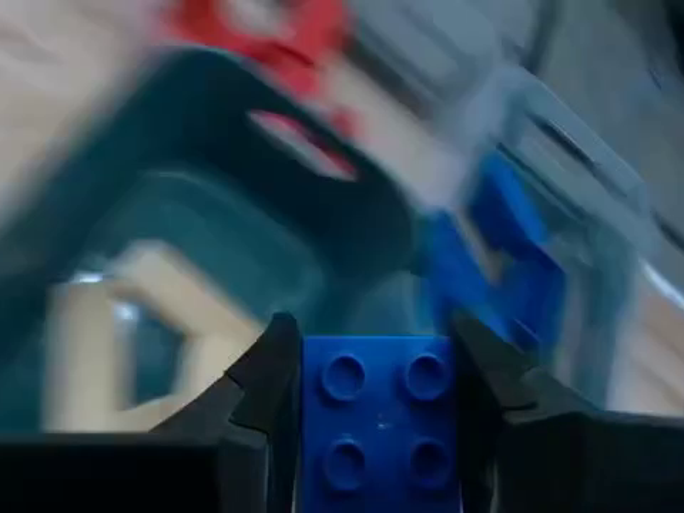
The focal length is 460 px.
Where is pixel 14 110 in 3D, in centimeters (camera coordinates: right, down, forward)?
(-16.5, -7.4, 21.9)

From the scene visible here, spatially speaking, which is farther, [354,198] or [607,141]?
[607,141]

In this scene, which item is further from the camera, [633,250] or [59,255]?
[633,250]

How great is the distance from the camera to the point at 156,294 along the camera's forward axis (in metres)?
0.224

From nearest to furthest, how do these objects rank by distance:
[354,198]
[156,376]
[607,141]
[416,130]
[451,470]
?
[451,470]
[156,376]
[354,198]
[416,130]
[607,141]

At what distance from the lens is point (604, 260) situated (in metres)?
0.384

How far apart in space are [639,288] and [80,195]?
411 millimetres

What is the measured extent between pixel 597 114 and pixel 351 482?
254.6cm

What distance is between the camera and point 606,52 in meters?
2.434

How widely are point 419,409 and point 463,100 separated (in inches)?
11.70

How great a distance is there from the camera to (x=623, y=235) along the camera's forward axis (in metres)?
0.364

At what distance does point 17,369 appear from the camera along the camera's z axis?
18.9 cm

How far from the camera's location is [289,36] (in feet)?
0.890

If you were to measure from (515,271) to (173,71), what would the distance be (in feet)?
0.868

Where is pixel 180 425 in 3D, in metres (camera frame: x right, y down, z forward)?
(-0.021, 0.022, 0.059)

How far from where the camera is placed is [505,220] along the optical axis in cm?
34.0

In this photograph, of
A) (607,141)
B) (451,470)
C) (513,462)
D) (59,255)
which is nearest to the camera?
(513,462)

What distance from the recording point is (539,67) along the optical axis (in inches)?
82.83

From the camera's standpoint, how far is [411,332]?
0.313 feet

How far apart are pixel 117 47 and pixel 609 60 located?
2.756 metres

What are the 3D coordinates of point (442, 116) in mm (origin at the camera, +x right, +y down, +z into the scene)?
(73, -103, 348)

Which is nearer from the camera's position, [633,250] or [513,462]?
[513,462]

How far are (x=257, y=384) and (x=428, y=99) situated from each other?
31.6 centimetres
